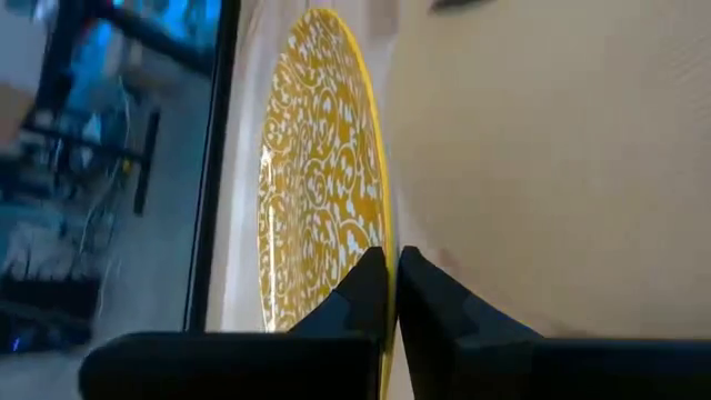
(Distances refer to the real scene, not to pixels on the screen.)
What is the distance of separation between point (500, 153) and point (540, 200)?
0.154 ft

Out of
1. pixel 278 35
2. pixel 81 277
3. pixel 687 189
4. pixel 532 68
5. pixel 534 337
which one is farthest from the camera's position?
pixel 81 277

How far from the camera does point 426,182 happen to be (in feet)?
0.989

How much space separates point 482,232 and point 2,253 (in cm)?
313.3

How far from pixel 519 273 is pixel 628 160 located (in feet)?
0.319

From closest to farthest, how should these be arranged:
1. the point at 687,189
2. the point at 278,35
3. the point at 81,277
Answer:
the point at 687,189 < the point at 278,35 < the point at 81,277

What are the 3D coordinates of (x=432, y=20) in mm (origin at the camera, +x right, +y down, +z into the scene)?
(70, -175, 340)

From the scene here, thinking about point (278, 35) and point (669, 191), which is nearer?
point (669, 191)

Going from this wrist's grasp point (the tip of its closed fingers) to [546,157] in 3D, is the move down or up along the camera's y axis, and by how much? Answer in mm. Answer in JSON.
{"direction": "up", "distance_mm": 52}

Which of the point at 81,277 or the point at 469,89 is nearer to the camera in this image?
the point at 469,89

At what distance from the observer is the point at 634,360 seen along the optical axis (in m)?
0.035

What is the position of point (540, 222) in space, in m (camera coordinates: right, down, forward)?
(0.123, 0.013, 0.243)

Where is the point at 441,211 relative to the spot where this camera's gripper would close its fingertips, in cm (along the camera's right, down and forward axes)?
(5.6, -1.3, 17.7)

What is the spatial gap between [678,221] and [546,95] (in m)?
0.117

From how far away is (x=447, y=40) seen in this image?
324 mm

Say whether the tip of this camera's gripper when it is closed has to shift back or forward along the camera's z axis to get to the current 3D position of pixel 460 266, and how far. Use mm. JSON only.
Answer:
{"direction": "forward", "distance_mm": 156}

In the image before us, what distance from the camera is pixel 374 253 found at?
9.8cm

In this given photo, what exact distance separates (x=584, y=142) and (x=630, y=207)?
5.1cm

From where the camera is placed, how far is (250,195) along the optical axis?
1.515ft

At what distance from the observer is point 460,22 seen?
319 millimetres

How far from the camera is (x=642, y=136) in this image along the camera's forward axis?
0.219 meters

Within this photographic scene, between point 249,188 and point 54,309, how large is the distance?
289.0 centimetres

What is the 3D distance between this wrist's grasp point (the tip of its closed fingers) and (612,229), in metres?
0.180

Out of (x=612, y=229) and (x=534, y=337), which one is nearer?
(x=534, y=337)

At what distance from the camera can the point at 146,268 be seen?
2191 millimetres

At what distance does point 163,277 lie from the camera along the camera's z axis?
2036 millimetres

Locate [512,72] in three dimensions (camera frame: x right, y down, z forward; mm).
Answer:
(120, -103, 279)
